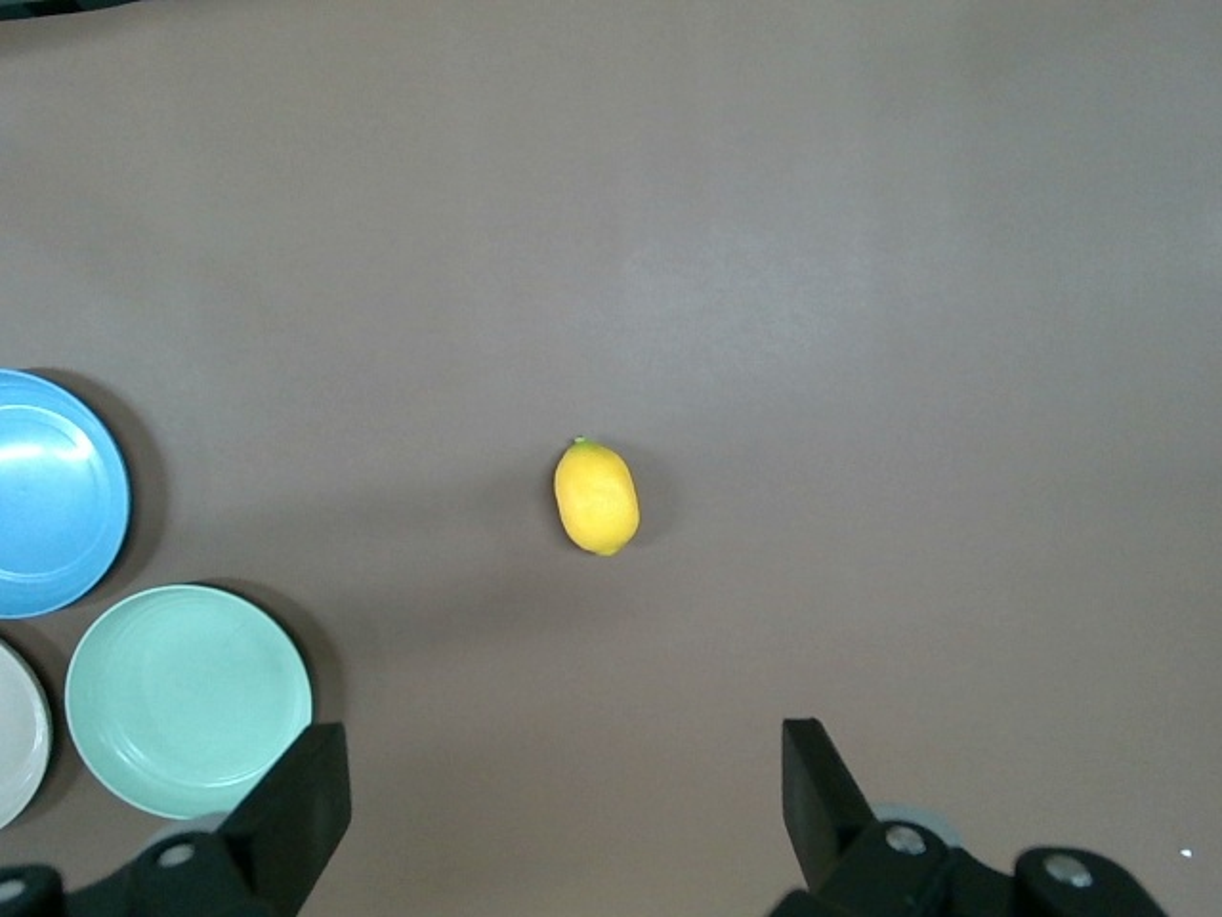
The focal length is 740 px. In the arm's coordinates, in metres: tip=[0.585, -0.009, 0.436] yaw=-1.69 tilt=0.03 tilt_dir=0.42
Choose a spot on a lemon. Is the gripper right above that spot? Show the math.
Lemon: at (596, 495)
Where the gripper would land: (604, 499)
Gap right in the picture: about -0.004 m
Gap up in the picture: about 0.003 m
Picture right, in the arm's axes = (cos(yaw), sin(yaw)) = (cos(-1.69), sin(-1.69)) = (-0.119, -0.993)
Picture up, in the arm's axes = (-sin(yaw), cos(yaw)) = (0.993, -0.119)
Move = gap right * picture right + gap up * picture up = -0.004 * (-0.119, -0.993) + 0.003 * (0.993, -0.119) = (0.003, 0.004) m
New position = tip + move = (0.585, -0.009) + (0.003, 0.004) = (0.588, -0.005) m
Length of the move = sqrt(0.003^2 + 0.004^2) = 0.005 m
Lined up (within 0.02 m)? 0.005 < 0.02, so yes
